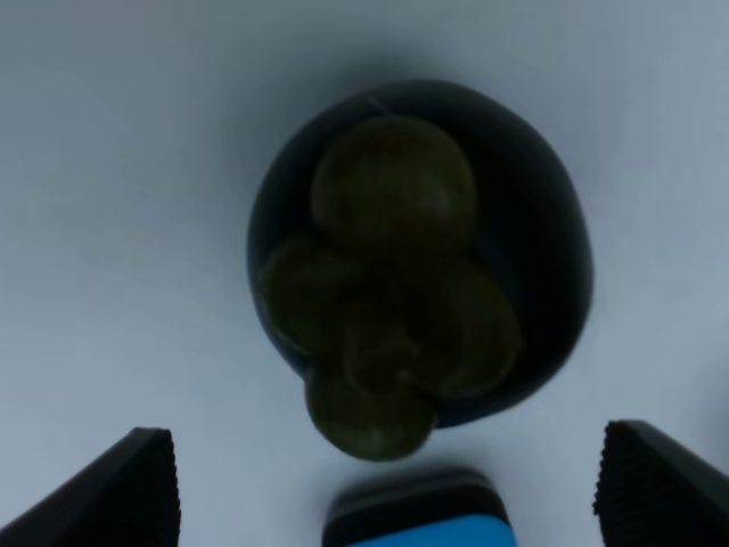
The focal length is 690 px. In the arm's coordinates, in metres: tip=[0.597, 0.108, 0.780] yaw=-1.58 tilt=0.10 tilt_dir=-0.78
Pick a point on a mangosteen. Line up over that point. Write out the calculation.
Mangosteen: pixel (459, 325)
Spot straight below the gripper: (374, 358)
Error right in the picture ~ 0.009 m
Error up in the picture ~ 0.030 m
Picture right, in the arm's axes = (cos(yaw), sin(yaw)) = (cos(-1.58), sin(-1.58)) = (-0.009, -1.000)
Picture up, in the arm's axes = (-sin(yaw), cos(yaw)) = (1.000, -0.009)
Move = error right * picture right + error up * picture up = 0.009 * (-0.009, -1.000) + 0.030 * (1.000, -0.009) = (0.030, -0.009) m
Target = tip + move = (0.597, 0.108) + (0.030, -0.009) = (0.627, 0.099) m
Length of the move = sqrt(0.030**2 + (-0.009)**2) = 0.031 m
Lined up before the move (within 0.02 m)? 0.031 >= 0.02, so no
